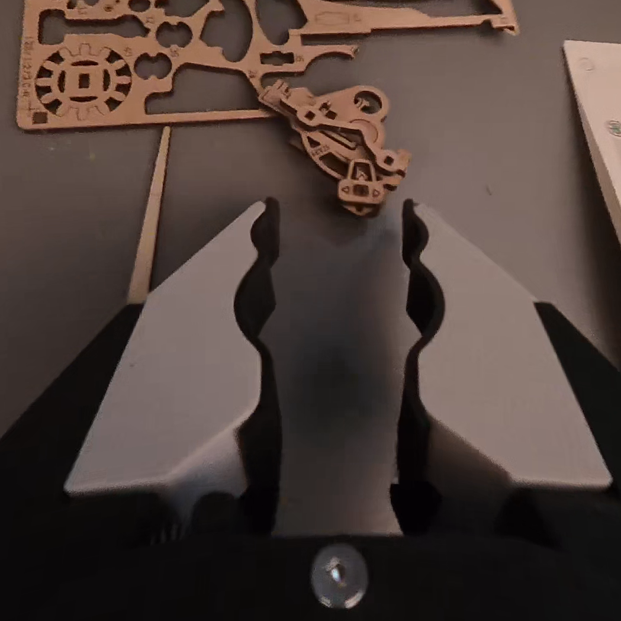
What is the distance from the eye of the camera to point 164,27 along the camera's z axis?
0.17 meters

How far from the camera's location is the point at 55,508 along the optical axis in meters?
0.07

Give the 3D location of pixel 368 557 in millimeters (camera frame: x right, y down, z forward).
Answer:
(7, 26, 56)

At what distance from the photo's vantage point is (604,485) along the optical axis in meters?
0.06

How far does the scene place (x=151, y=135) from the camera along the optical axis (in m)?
0.16

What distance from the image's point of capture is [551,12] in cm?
17.8

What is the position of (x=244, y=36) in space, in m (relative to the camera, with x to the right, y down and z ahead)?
(-0.024, -0.105, 0.169)

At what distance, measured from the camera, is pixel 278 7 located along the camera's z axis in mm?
172

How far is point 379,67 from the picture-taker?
0.17 m

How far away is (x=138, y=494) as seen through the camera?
68 mm

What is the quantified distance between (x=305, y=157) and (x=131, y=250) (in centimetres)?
6.5

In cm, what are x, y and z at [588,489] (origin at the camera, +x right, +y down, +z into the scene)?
(3.7, 2.2, 6.3)

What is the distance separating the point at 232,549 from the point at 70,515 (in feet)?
0.08

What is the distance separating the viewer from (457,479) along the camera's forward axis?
0.236ft
